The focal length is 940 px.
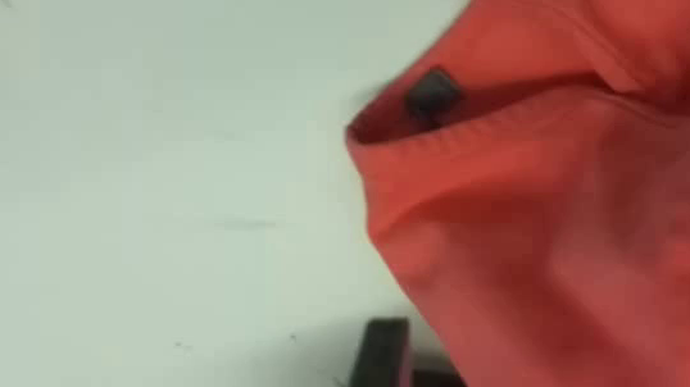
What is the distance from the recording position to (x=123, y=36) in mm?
374

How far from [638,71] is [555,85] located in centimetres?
3.1

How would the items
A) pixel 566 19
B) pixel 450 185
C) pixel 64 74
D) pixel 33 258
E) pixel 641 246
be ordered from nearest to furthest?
pixel 641 246 < pixel 566 19 < pixel 450 185 < pixel 64 74 < pixel 33 258

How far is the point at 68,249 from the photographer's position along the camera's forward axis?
43.4cm

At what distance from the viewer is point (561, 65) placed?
0.305m

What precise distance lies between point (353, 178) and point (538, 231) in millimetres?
89

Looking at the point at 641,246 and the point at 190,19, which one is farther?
the point at 190,19

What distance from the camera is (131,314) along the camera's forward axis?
436mm

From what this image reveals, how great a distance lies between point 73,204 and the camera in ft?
1.379

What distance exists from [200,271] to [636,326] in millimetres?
216

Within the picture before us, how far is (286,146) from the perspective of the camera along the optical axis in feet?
1.198

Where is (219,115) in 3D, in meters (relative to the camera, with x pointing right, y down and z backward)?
(-0.047, -0.029, -0.371)

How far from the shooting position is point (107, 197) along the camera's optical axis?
0.412m

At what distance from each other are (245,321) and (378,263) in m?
0.074

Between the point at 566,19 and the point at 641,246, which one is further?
the point at 566,19

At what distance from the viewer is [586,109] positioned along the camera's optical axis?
293mm

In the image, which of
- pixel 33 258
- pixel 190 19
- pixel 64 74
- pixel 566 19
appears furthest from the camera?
pixel 33 258

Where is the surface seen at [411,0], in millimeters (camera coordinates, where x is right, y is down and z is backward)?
(23, -65, -320)

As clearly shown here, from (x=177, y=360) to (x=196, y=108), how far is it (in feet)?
0.415

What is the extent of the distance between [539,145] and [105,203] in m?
0.197

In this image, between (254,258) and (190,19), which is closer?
(190,19)

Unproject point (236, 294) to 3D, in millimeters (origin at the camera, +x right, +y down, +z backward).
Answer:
(-45, 43, -406)

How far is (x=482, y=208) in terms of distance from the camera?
30.9 cm
